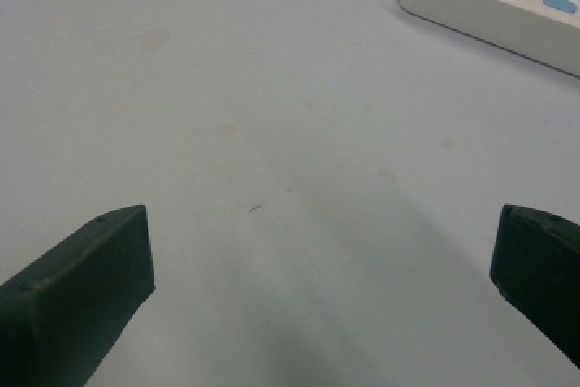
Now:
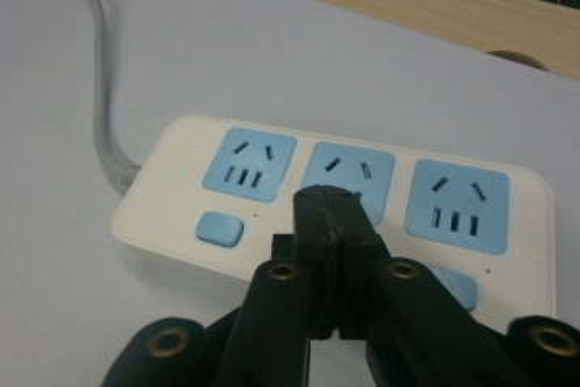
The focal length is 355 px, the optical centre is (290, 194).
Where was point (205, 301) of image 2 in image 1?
[447, 38]
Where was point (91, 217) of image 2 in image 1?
out of view
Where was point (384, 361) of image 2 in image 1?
on the gripper
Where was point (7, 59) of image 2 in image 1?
out of view
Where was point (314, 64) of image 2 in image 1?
out of view
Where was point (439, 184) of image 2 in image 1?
out of view
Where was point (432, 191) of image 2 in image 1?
out of view
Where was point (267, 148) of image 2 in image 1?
out of view
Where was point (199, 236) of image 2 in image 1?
out of view
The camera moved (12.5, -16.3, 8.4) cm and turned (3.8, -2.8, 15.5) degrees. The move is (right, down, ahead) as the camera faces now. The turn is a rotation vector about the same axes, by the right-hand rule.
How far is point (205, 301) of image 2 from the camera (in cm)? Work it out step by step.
Match in image 1: (447, 38)
Lens distortion: small
Without the rotation = (447, 38) rotated by (-3.8, 2.8, -15.5) degrees = (419, 25)
Shift in y = 25 - 301 = -276 px
Pixels from centre = 25 - 194 = -169 px
Depth = (focal length * move down - pixels from centre * move ahead) / shift = (355 * (-16.3) - (-169) * 8.4) / (-276) = (-5786.5 - (-1419.6)) / (-276) = -4366.9 / (-276) = 15.8 cm
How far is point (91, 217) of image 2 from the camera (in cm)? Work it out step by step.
Match in image 1: out of view, so can't triangulate
Estimated depth: about 18.7 cm
